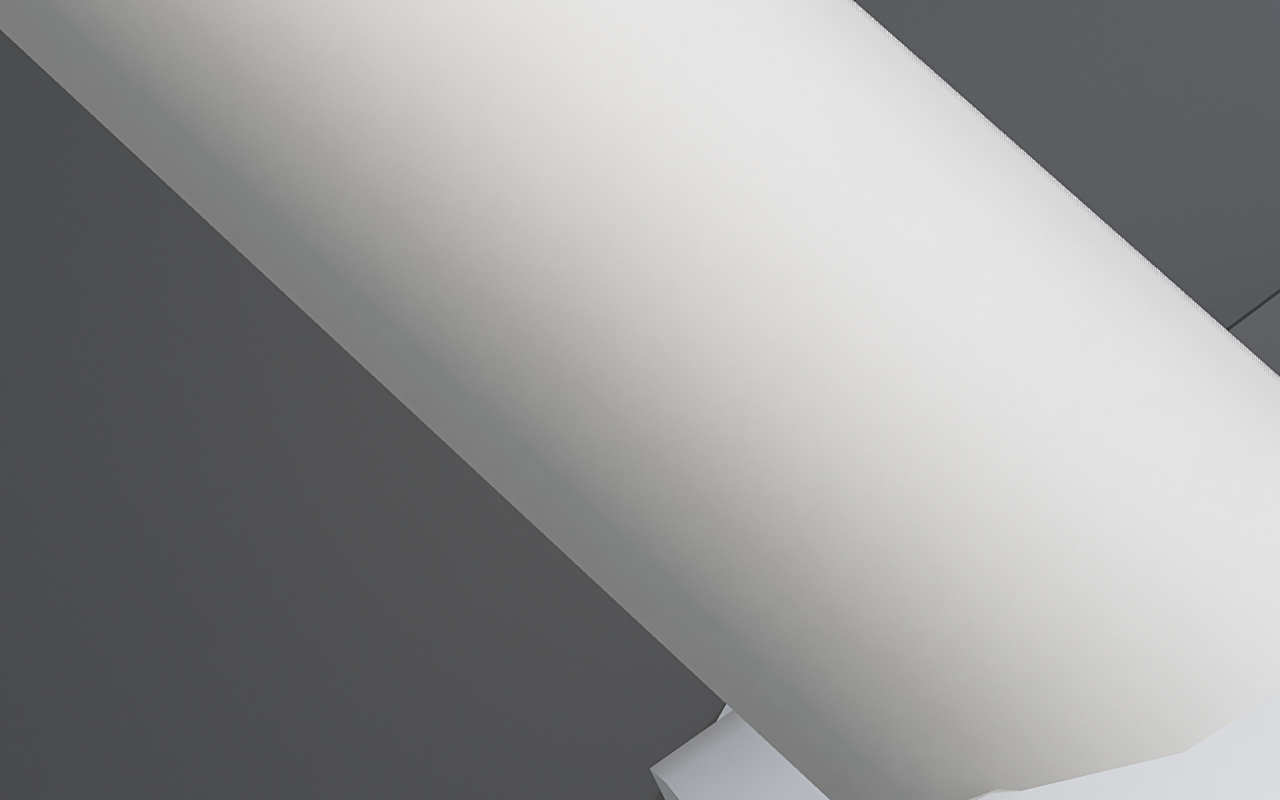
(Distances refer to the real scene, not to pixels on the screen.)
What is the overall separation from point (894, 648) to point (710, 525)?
0.029 m

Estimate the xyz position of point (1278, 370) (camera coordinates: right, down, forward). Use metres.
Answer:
(0.140, -0.006, 1.094)

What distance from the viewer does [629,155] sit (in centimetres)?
64.1

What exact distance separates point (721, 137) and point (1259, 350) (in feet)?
1.548

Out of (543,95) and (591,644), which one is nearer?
(543,95)

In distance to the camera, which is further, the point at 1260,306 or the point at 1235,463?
the point at 1260,306

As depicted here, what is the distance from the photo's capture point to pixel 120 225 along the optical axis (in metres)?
1.167

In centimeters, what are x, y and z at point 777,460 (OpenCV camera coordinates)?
(1.8, 0.8, 63.5)

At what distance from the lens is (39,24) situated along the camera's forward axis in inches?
26.74

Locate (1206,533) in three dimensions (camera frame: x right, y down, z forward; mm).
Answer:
(71, 17, 626)

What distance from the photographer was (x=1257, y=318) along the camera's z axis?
3.595ft

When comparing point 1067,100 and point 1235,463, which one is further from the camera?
point 1067,100

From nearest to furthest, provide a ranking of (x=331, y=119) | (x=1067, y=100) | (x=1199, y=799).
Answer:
(x=1199, y=799), (x=331, y=119), (x=1067, y=100)

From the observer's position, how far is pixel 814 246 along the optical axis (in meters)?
0.636

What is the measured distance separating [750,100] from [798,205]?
16mm

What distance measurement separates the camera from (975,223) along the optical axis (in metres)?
0.642

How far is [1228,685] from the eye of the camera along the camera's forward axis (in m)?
0.620

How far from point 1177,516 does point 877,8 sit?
55.8 centimetres

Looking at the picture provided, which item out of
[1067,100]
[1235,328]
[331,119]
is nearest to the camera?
[331,119]

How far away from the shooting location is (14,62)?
117.3 cm

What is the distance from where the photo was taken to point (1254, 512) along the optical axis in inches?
24.78

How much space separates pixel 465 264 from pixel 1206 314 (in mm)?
100
